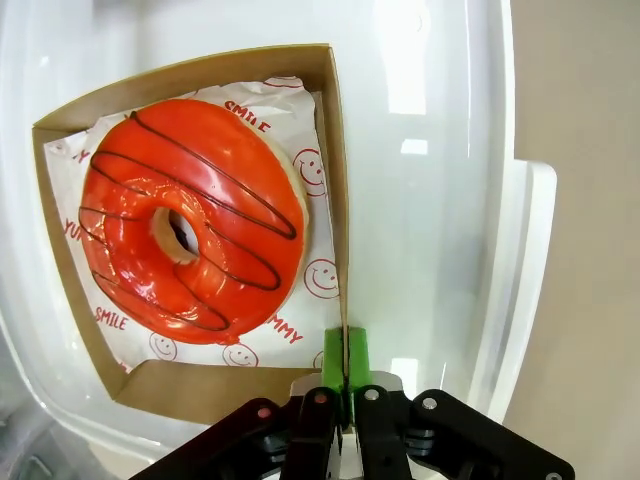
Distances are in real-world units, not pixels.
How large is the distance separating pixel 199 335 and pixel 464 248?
0.11 meters

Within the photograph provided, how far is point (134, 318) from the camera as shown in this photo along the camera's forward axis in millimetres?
133

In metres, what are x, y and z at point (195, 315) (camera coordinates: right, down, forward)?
(-0.045, 0.026, 0.126)

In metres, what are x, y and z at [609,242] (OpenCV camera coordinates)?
(0.127, -0.001, 0.123)

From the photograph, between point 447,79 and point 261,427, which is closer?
point 261,427

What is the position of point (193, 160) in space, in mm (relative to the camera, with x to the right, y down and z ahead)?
(-38, -26, 104)

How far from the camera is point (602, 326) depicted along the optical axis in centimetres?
13.5

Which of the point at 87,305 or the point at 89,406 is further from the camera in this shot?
the point at 89,406

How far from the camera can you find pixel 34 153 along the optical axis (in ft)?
0.38

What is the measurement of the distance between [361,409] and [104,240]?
0.11 metres

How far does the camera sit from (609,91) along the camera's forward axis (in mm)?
105

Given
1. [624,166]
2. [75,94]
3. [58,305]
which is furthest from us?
[58,305]

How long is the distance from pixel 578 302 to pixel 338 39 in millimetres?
151

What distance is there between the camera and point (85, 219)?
0.12 metres

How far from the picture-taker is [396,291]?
0.472 ft

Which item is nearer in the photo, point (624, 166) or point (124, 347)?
point (624, 166)

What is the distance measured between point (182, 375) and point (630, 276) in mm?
227

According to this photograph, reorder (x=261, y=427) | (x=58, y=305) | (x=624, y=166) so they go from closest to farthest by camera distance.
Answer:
(x=261, y=427) < (x=624, y=166) < (x=58, y=305)

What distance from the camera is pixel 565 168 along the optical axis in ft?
0.39

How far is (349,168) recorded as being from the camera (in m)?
0.13

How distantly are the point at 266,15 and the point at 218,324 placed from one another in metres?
0.12

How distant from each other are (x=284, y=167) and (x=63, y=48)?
0.15 meters

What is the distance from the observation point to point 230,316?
0.12m
